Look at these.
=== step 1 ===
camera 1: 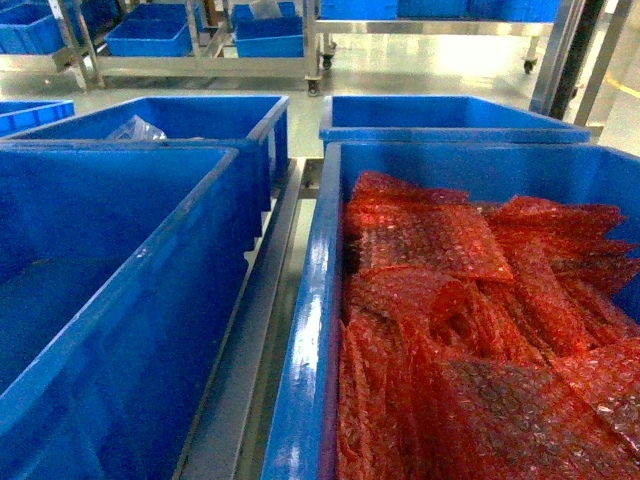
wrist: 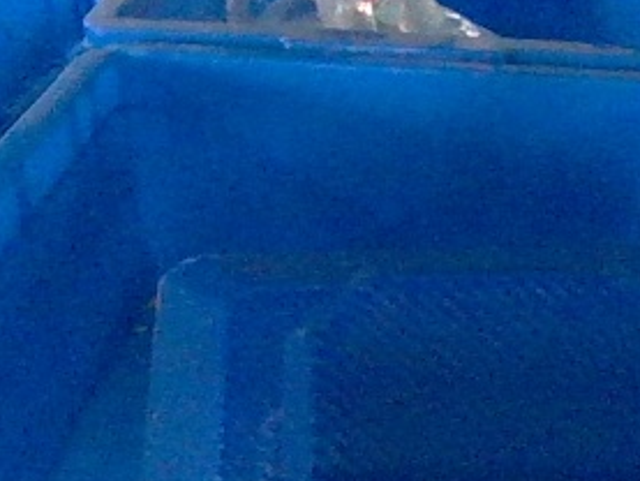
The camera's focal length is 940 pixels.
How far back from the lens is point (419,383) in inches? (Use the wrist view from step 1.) 2.6
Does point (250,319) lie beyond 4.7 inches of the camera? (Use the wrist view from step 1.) No
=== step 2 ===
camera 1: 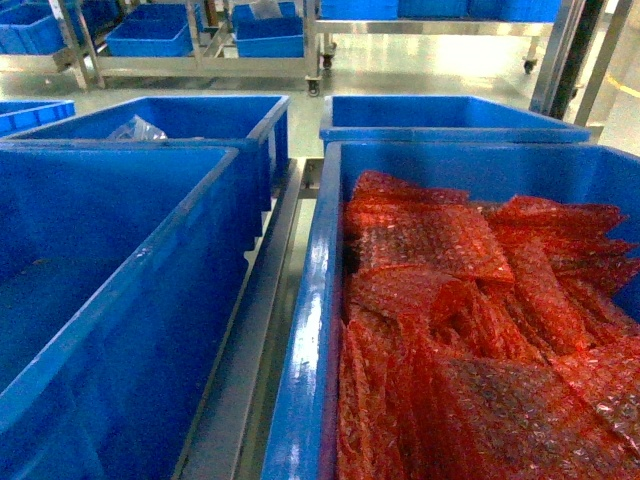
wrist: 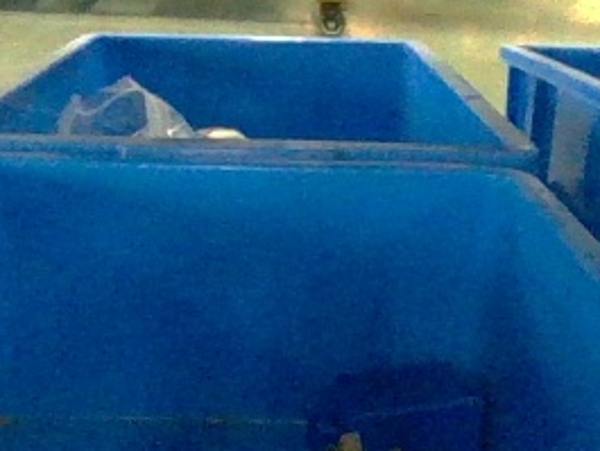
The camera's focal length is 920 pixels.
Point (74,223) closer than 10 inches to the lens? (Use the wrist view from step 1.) No
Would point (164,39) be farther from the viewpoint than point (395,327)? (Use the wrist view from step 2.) Yes
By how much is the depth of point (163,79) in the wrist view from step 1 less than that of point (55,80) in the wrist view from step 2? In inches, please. 10.2
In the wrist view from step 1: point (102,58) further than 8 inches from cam Yes
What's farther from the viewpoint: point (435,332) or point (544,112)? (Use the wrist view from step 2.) point (544,112)
